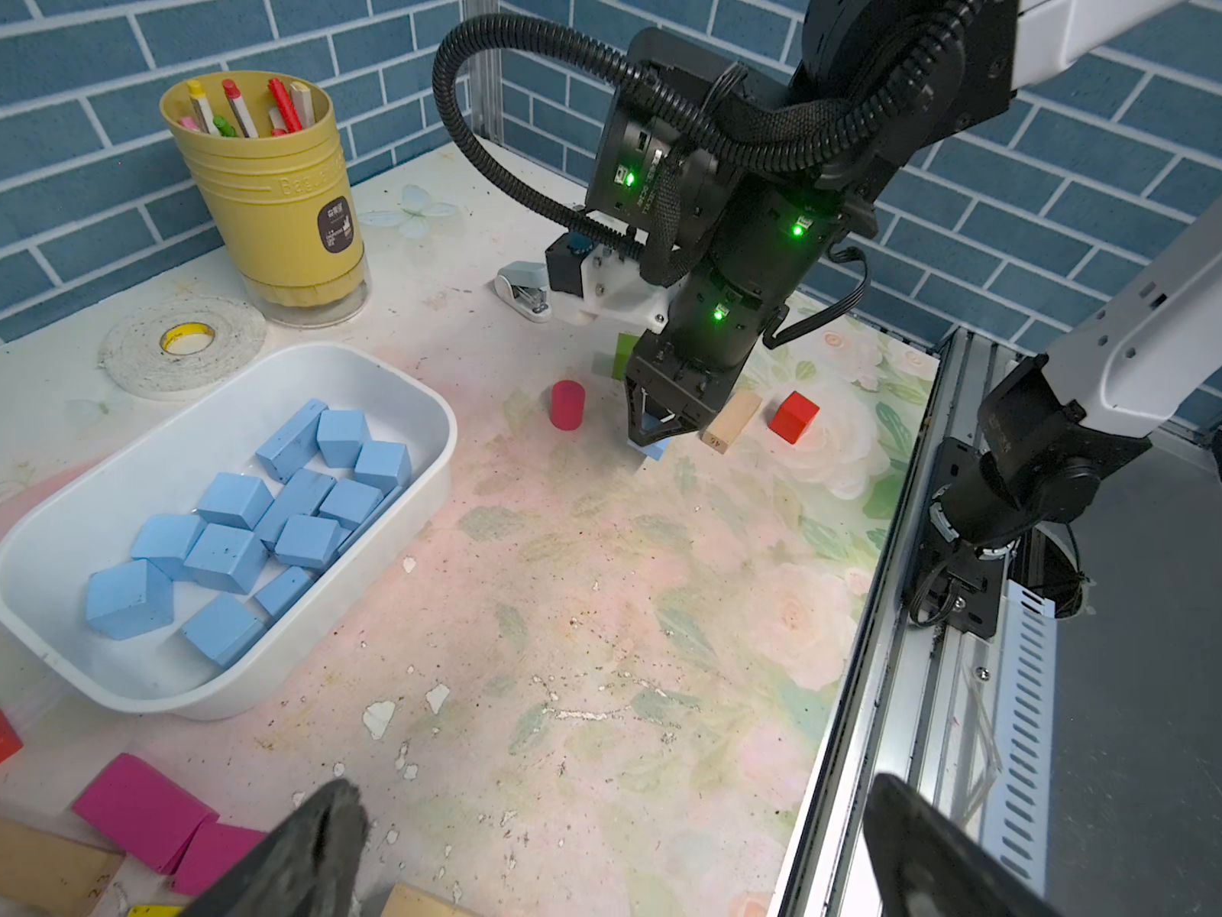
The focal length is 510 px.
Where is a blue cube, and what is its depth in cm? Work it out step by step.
Position in the image: (130, 590)
Edge pixels: (118, 566), (140, 634)
Apparent size = √((140 - 118)² + (634 - 566)²) = 71 px
Real size ≈ 4.0 cm
Distance = focal length · real size / apparent size = 510 · 4.0 / 71 = 28.7 cm
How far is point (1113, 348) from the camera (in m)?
0.307
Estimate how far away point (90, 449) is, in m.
0.384
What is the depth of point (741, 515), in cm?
43.8
